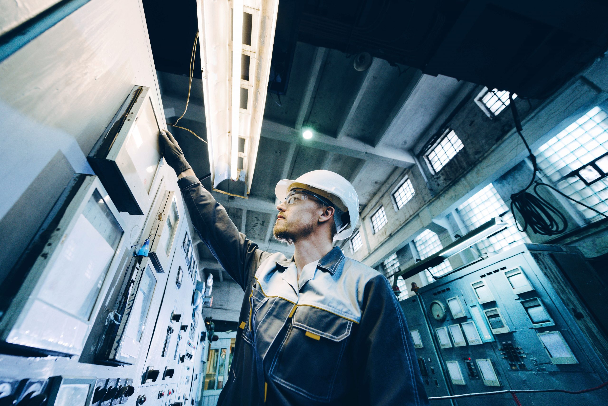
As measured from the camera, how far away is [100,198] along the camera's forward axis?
1.13m

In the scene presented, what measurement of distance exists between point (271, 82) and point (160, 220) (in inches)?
109

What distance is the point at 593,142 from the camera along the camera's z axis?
11.7 ft

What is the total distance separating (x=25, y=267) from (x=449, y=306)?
483 cm

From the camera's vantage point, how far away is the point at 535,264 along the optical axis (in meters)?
2.96

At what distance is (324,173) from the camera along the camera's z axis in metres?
2.08

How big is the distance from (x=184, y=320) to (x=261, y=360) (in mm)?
3463

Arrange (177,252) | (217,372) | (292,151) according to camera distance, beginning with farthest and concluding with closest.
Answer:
(217,372) → (292,151) → (177,252)

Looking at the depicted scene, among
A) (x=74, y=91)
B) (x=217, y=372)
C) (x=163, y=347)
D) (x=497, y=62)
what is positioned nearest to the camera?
(x=74, y=91)

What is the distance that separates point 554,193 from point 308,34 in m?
4.75

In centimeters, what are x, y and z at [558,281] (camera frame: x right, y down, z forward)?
(311, 96, 289)

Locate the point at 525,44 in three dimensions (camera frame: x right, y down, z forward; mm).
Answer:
(3506, -2509, 3746)

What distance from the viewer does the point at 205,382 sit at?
29.5 ft

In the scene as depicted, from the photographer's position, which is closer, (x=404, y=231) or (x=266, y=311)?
(x=266, y=311)

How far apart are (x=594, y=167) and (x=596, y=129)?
587 mm

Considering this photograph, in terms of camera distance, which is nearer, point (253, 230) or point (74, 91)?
point (74, 91)

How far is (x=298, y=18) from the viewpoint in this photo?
119 inches

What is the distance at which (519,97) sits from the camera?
4.46 m

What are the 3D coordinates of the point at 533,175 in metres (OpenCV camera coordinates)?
(3.64, -0.43, 3.77)

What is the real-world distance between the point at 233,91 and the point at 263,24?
25.2 inches

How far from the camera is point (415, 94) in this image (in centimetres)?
573

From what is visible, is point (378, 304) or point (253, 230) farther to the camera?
point (253, 230)

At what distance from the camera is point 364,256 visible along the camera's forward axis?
880cm
